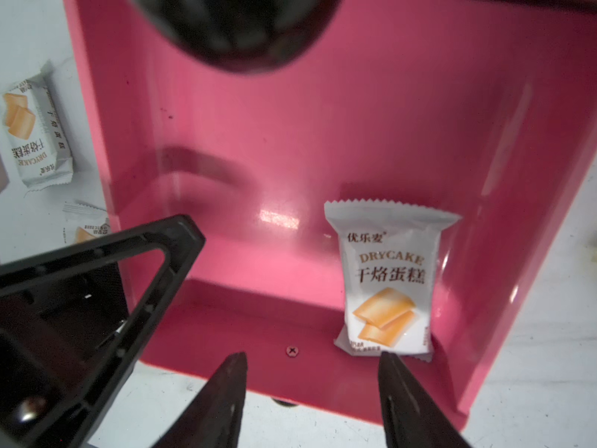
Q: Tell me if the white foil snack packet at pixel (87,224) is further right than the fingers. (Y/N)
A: N
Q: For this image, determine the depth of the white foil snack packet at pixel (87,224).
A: around 21.3 cm
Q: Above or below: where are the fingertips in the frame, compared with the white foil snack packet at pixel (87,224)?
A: below
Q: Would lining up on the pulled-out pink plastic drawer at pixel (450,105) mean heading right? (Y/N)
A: Y
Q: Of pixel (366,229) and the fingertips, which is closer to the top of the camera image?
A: pixel (366,229)
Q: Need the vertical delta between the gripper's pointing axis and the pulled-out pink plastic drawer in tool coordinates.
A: 8.1 cm up
